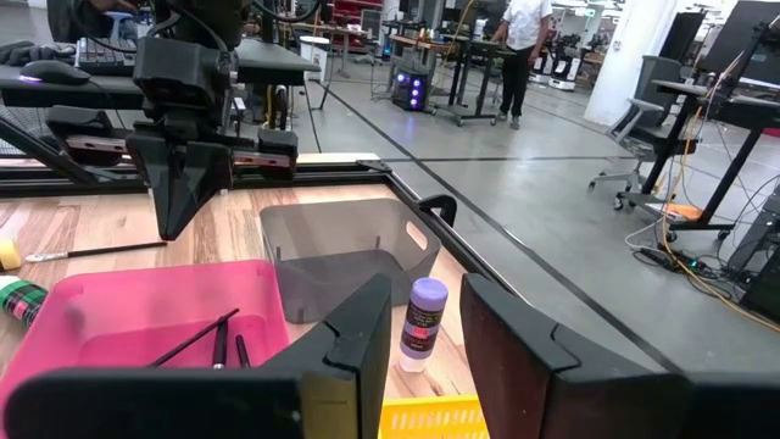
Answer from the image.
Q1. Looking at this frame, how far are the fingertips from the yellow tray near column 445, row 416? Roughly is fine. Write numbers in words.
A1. twenty-four centimetres

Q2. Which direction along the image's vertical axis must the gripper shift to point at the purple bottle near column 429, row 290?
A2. down

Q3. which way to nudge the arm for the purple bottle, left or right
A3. right

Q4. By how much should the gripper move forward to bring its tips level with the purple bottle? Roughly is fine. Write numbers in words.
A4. twenty-two centimetres

